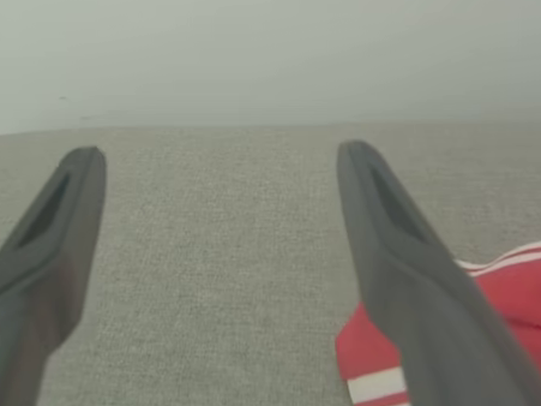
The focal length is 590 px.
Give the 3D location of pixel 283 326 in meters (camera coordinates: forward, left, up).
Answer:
(0.281, -0.006, -0.056)

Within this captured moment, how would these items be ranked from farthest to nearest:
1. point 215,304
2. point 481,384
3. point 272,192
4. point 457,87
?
point 457,87
point 272,192
point 215,304
point 481,384

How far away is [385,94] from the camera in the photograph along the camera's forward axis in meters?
0.64

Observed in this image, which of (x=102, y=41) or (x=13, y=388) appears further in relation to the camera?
(x=102, y=41)

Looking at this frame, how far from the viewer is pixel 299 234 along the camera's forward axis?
0.34 meters

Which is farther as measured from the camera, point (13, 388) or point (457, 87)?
point (457, 87)

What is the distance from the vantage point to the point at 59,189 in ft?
0.30

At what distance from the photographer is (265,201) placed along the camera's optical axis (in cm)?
36.6

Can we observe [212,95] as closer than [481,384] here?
No

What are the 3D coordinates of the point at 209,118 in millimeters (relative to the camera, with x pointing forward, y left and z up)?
(691, 72, 101)

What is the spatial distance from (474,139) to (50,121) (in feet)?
1.75

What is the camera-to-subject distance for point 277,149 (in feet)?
1.40

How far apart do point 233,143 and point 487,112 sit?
0.33m

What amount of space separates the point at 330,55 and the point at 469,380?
58.4 cm

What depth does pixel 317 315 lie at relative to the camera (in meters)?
0.28

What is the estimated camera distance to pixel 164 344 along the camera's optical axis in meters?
0.28

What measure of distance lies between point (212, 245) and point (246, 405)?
0.338 ft

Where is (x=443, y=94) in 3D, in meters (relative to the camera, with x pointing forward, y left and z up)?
(0.627, -0.187, 0.117)

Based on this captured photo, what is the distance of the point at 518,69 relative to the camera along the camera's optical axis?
0.60 m

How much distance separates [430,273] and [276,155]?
1.137ft

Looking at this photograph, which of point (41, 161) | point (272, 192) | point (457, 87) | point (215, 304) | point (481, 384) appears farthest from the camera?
point (457, 87)

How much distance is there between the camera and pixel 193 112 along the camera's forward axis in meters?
0.69

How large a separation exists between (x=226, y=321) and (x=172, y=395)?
0.04 metres
